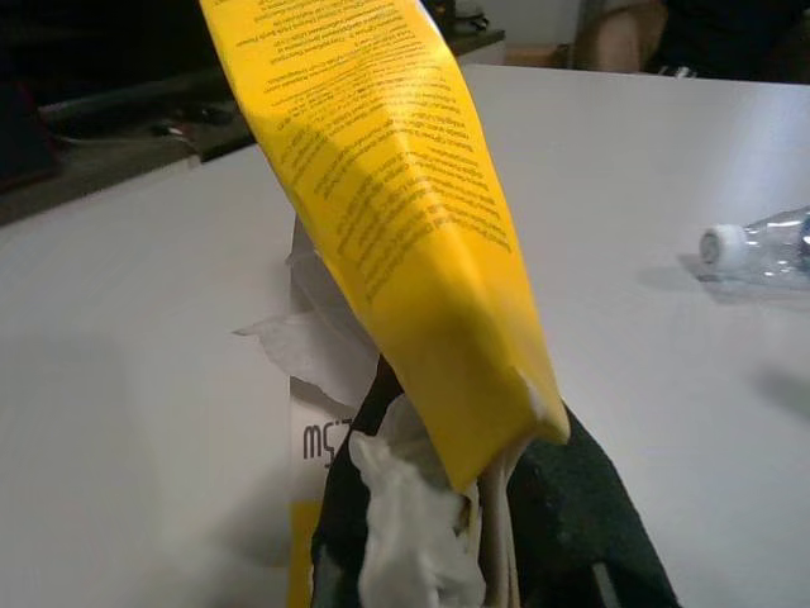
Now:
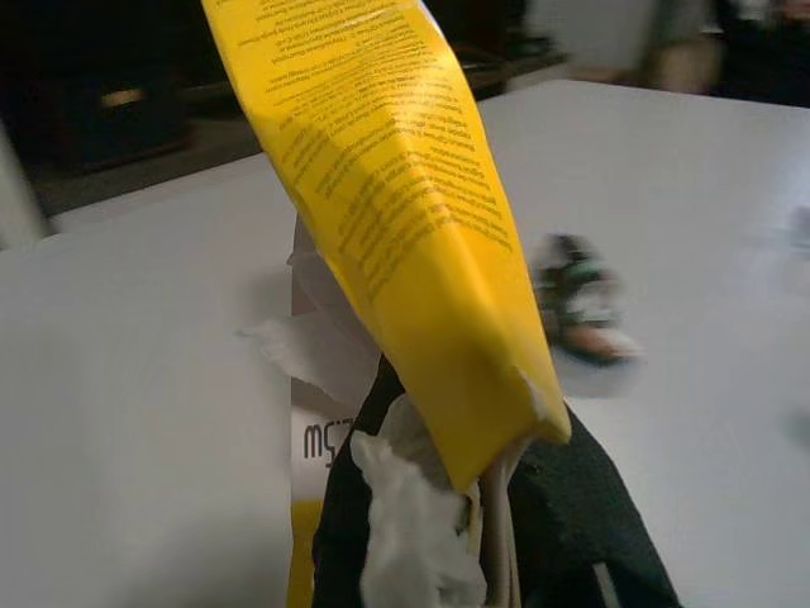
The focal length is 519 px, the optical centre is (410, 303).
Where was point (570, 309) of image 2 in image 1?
hidden
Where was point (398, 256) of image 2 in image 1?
moved
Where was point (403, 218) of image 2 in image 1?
moved
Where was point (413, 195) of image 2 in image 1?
moved
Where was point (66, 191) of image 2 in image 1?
out of view
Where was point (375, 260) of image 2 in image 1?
moved
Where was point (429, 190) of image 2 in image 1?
moved
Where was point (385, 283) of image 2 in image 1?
moved
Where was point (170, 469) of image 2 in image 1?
out of view
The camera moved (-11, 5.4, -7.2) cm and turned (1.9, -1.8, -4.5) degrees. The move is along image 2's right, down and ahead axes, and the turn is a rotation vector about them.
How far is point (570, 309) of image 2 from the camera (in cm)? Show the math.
In image 1: hidden, so can't triangulate
Estimated depth ≈ 28.5 cm
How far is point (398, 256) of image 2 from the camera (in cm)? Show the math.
In image 1: it moved, so can't triangulate
Estimated depth ≈ 6.8 cm
